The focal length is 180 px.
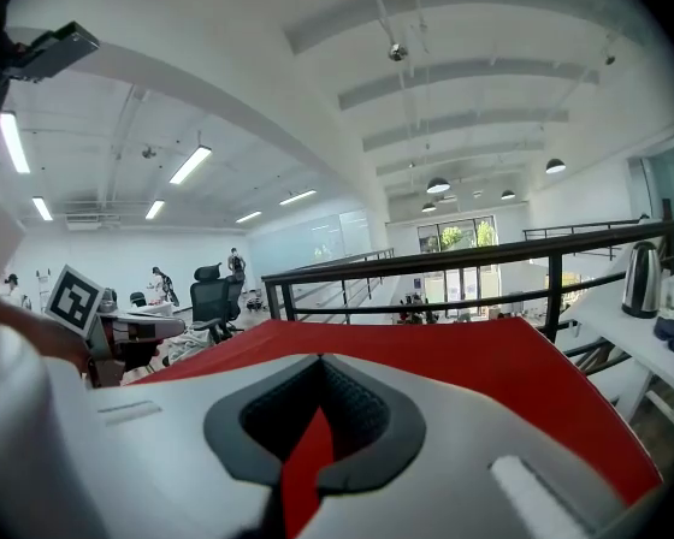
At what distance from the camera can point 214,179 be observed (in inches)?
162.56

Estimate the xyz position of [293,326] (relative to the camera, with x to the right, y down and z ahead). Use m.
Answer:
(-0.207, 0.274, 0.831)

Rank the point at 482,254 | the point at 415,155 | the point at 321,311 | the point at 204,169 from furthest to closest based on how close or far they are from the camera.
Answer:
the point at 415,155 > the point at 204,169 > the point at 321,311 > the point at 482,254

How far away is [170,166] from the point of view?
2827mm

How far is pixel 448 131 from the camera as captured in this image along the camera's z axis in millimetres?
3345

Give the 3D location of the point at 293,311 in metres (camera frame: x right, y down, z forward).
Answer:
(-0.260, 0.250, 1.053)

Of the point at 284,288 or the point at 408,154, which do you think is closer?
the point at 284,288

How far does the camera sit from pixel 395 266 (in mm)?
773

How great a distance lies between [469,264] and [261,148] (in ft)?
14.63

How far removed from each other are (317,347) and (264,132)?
64.03 inches

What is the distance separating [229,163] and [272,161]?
43.03 inches

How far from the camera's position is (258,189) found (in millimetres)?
5462

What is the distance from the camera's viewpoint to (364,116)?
9.823 ft

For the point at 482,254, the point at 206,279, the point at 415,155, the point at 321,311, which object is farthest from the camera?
the point at 415,155

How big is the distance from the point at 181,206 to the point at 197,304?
5.43m

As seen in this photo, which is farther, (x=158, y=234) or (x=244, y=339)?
(x=158, y=234)

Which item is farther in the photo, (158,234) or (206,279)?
(158,234)

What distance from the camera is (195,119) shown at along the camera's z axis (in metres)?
1.98

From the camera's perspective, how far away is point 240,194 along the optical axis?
5464mm

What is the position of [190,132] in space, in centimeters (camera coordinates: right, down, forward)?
(-260.4, -250.5, 221.1)

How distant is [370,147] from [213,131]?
136.32 inches

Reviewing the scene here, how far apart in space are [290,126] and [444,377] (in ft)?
6.21

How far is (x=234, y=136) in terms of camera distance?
278.0cm
